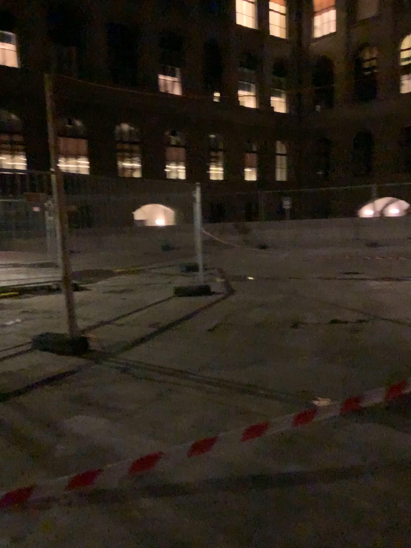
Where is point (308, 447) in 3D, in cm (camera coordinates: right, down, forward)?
(63, 108, 275)

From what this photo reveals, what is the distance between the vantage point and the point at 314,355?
4.37 meters

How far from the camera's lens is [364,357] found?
4.27m

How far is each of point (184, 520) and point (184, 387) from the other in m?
1.69

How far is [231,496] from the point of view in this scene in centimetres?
229

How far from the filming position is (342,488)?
232cm

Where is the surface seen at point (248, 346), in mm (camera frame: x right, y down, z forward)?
(458, 826, 4781)

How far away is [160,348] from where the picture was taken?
4879 millimetres

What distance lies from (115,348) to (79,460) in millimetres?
2205

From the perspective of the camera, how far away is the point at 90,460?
2.72m

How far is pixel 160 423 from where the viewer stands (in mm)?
3150

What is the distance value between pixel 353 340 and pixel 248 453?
2429mm

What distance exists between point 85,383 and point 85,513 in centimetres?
181

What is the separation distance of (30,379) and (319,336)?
2945mm

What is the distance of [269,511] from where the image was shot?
7.09ft

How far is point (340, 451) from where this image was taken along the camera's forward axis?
106 inches

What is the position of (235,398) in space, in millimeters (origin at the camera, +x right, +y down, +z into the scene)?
(241, 1015, 3553)
